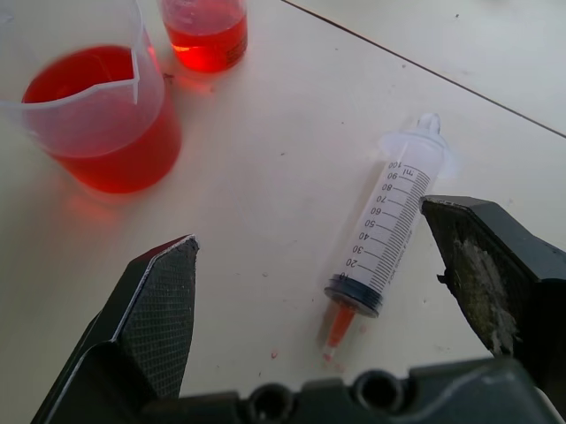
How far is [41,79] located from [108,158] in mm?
75

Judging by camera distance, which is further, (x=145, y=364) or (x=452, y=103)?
(x=452, y=103)

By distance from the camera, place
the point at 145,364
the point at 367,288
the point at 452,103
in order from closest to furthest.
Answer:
the point at 145,364 < the point at 367,288 < the point at 452,103

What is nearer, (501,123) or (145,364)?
(145,364)

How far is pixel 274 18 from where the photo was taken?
287 millimetres

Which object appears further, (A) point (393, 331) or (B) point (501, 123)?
(B) point (501, 123)

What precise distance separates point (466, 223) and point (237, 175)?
17.5 centimetres

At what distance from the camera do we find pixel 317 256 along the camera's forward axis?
0.220 metres

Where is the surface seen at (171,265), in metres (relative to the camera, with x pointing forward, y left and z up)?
(0.082, 0.025, -0.013)

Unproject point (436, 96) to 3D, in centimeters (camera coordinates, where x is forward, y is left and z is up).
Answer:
(28.2, -12.6, 9.1)

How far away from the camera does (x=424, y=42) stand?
11.86 inches

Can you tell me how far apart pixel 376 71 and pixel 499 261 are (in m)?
0.250

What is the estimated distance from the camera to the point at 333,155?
0.811 feet

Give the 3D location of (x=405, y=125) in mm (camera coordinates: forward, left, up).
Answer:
(265, -95, 63)

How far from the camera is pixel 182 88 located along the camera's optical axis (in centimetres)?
25.4

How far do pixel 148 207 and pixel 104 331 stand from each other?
17.2 centimetres

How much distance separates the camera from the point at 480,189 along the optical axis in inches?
9.93

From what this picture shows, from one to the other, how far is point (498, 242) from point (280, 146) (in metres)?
0.192

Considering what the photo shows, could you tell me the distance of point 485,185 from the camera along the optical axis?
0.836ft

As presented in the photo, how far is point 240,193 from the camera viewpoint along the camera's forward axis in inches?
9.10

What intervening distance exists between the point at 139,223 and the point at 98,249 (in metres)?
0.028

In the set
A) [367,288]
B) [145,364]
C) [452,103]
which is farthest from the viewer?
[452,103]

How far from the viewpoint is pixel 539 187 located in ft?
0.871
